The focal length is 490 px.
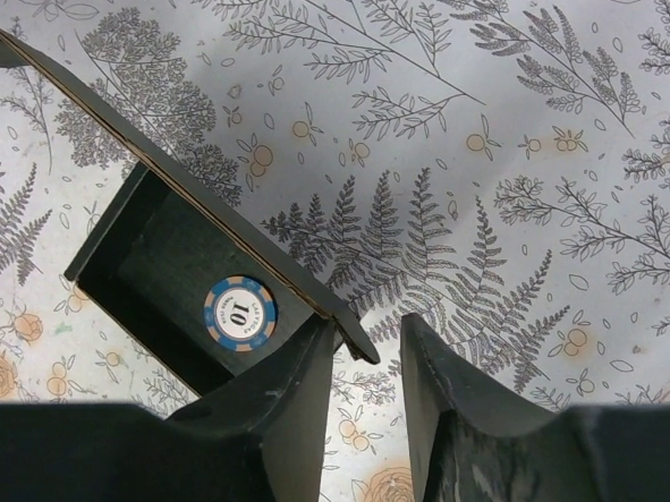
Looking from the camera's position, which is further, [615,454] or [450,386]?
[450,386]

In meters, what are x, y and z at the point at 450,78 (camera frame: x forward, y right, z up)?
(0.236, 0.056, 0.083)

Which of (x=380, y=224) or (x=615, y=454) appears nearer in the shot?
(x=615, y=454)

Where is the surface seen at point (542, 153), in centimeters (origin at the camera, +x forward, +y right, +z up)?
(22.7, 9.9, 4.6)

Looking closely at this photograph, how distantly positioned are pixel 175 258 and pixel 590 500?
0.863 ft

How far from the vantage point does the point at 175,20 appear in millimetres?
268

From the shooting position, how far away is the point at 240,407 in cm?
7.7

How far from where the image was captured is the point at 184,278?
0.271 m

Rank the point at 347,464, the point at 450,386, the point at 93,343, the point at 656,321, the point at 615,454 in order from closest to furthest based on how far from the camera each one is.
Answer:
the point at 615,454 < the point at 450,386 < the point at 656,321 < the point at 347,464 < the point at 93,343

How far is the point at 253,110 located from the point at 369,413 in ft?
0.553

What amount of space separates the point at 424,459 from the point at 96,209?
25.5 cm

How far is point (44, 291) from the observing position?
0.295 meters

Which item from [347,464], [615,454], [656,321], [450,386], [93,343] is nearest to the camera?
[615,454]

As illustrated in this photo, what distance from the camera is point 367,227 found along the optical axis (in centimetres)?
24.9

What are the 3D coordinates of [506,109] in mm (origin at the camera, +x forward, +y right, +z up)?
(230, 82, 68)

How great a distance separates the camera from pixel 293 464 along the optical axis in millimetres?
76

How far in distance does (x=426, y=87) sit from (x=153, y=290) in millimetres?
180

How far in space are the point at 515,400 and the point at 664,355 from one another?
0.189 m

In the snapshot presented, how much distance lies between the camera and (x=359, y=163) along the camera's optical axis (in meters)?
0.248

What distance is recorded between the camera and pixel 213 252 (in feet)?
0.872

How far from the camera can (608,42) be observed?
218 millimetres

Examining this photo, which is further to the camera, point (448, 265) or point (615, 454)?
point (448, 265)

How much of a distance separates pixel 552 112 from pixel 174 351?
0.224m
